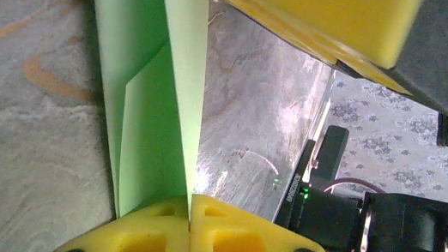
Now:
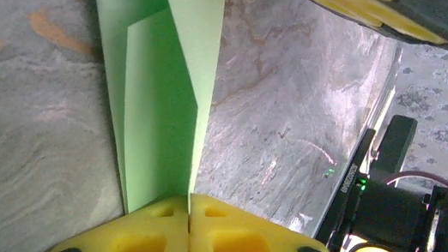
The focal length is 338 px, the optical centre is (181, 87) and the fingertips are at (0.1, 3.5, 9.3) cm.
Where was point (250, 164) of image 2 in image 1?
[214, 186]
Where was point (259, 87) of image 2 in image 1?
[225, 112]
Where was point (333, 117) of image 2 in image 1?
[282, 132]
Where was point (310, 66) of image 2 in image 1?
[266, 88]
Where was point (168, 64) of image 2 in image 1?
[159, 108]
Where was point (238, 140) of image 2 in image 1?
[205, 165]
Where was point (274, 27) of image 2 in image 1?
[239, 54]
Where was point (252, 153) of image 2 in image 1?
[217, 176]
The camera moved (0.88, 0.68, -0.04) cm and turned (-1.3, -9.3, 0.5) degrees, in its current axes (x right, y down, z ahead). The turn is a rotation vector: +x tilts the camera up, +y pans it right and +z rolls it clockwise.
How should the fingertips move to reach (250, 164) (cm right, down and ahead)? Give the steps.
Match in image 1: (214, 186)
Lens distortion: small
Corrected for the turn = (214, 186) rotated by (1.3, 9.3, -0.5) degrees = (271, 180)
Disparity in x = 271 - 250 = 21 px
Pixels from centre = 271 - 181 = 90 px
Depth = (focal length * move right - pixels from centre * move ahead) / disparity = (338 * 0.88 - 90 * (-0.04)) / 21 = (297.44 - (-3.6)) / 21 = 301.04 / 21 = 14.3 cm
Right of the camera = (x - centre x) * depth / focal length = (250 - 181) * 14.3 / 338 = 2.9 cm
Down from the camera = (y - centre y) * depth / focal length = (164 - 87) * 14.3 / 338 = 3.3 cm
Offset = (right, down, depth) - fingertips = (2.9, 3.3, 14.3) - (0.1, 3.5, 9.3) = (2.8, -0.2, 5.0) cm
Between the fingers? no
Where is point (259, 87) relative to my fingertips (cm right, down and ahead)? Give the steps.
Match in image 1: (225, 112)
Lens distortion: small
Corrected for the turn = (225, 112) rotated by (1.3, 9.3, -0.5) degrees = (283, 104)
Disparity in x = 283 - 259 = 24 px
Pixels from centre = 283 - 181 = 102 px
Depth = (focal length * move right - pixels from centre * move ahead) / disparity = (338 * 0.88 - 102 * (-0.04)) / 24 = (297.44 - (-4.08)) / 24 = 301.52 / 24 = 12.6 cm
Right of the camera = (x - centre x) * depth / focal length = (259 - 181) * 12.6 / 338 = 2.9 cm
Down from the camera = (y - centre y) * depth / focal length = (87 - 87) * 12.6 / 338 = 0.0 cm
Offset = (right, down, depth) - fingertips = (2.9, 0.0, 12.6) - (0.1, 3.5, 9.3) = (2.8, -3.5, 3.3) cm
Between the fingers? no
